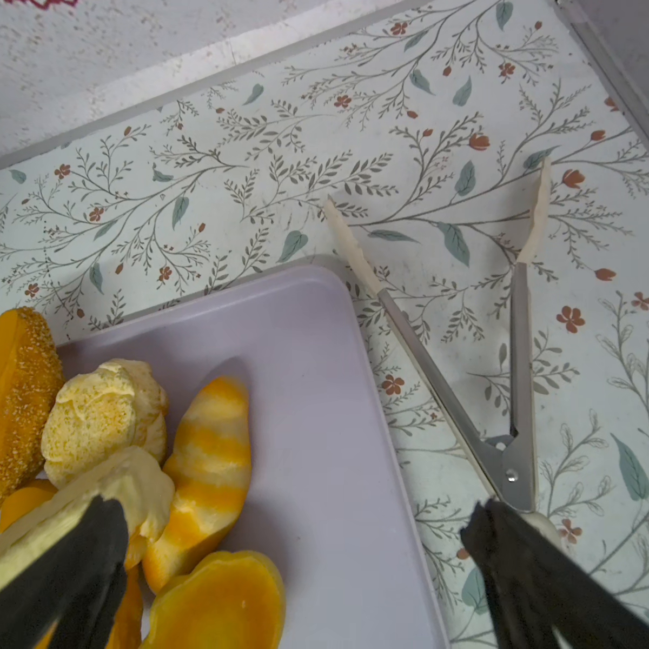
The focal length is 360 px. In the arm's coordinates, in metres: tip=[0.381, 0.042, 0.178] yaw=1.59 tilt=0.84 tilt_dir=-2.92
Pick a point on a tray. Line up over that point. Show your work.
Tray: pixel (275, 332)
Going straight down, the gripper lands at: (355, 483)
Gap right in the image ≈ -0.057 m
Gap up in the image ≈ 0.102 m
Image right, in the arm's axes = (cos(yaw), sin(yaw)) = (cos(1.59), sin(1.59)) = (-0.019, 1.000)
Image up, in the arm's axes = (-sin(yaw), cos(yaw)) = (-1.000, -0.019)
Move = gap right * image right + gap up * image up = -0.057 * (-0.019, 1.000) + 0.102 * (-1.000, -0.019) = (-0.101, -0.059) m
Goal = tip + move = (0.381, 0.042) + (-0.101, -0.059) = (0.280, -0.017) m
Distance to move = sqrt((-0.101)^2 + (-0.059)^2) = 0.117 m
Already lined up (within 0.02 m)? 0.117 >= 0.02, so no
